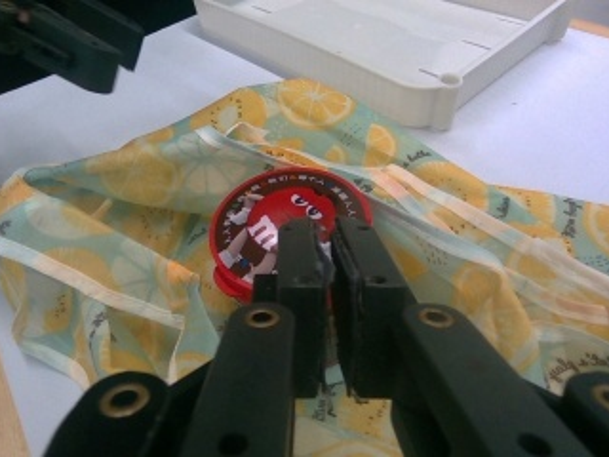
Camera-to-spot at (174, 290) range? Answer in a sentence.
The depth of the spot at (174, 290) is 16.3 centimetres.
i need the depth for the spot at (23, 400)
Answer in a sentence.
The camera is separated from the spot at (23, 400) by 20.0 centimetres.
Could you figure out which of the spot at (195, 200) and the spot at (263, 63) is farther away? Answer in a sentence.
Ranking the spot at (195, 200) and the spot at (263, 63) by depth, the farther comes out as the spot at (263, 63).
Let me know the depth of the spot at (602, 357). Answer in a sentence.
In this image, the depth of the spot at (602, 357) is roughly 16.8 centimetres.
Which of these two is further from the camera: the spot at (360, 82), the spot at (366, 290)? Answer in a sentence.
In this photo, of the spot at (360, 82) and the spot at (366, 290), the more distant one is the spot at (360, 82).
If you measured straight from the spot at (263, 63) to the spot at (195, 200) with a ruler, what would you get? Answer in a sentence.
The spot at (263, 63) and the spot at (195, 200) are 21.3 centimetres apart.
